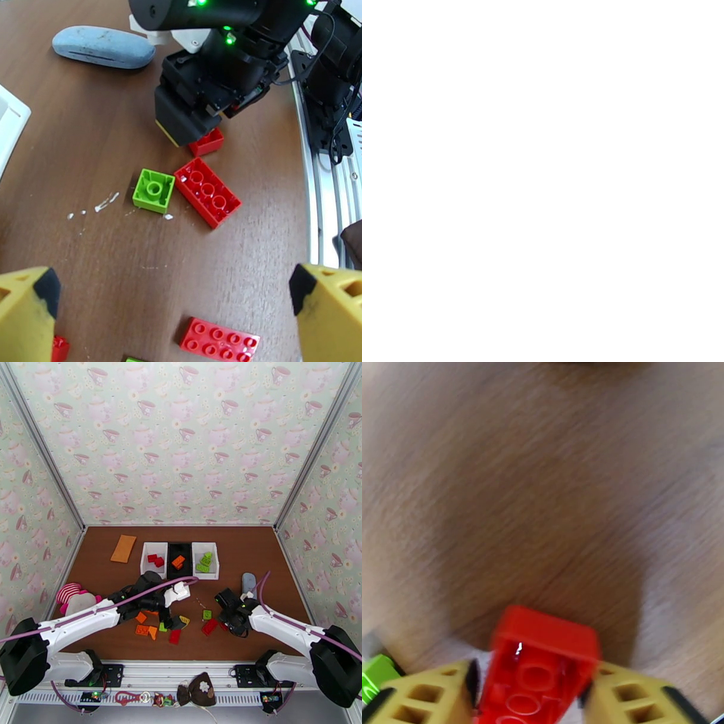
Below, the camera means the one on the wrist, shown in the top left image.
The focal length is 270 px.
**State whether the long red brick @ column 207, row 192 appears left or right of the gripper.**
Right.

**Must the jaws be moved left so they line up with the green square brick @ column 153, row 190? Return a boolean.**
True

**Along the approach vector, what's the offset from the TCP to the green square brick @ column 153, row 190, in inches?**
6.2 in.

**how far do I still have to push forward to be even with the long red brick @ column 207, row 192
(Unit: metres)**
0.153 m.

